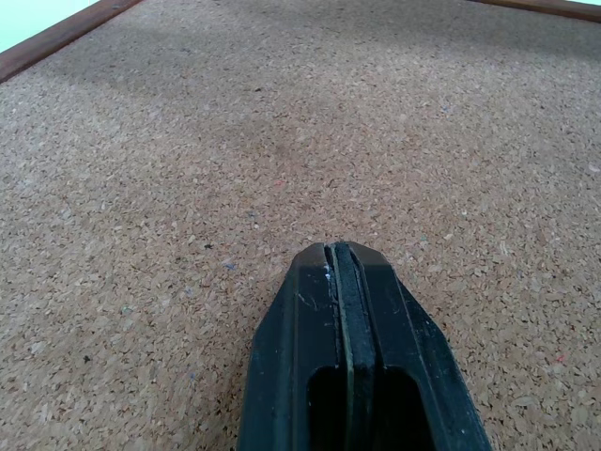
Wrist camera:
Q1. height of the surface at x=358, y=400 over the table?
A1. 2.9 centimetres

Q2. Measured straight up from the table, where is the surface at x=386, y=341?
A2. 3.4 centimetres

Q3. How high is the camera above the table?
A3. 9.3 centimetres

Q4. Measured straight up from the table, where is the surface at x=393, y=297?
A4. 3.0 centimetres

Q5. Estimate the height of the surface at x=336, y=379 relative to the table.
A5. 3.2 centimetres

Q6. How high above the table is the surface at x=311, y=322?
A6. 3.1 centimetres

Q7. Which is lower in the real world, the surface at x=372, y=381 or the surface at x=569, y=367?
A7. the surface at x=569, y=367

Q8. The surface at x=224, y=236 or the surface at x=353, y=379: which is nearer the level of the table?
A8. the surface at x=224, y=236

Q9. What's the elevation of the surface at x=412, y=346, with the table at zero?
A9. 3.4 centimetres

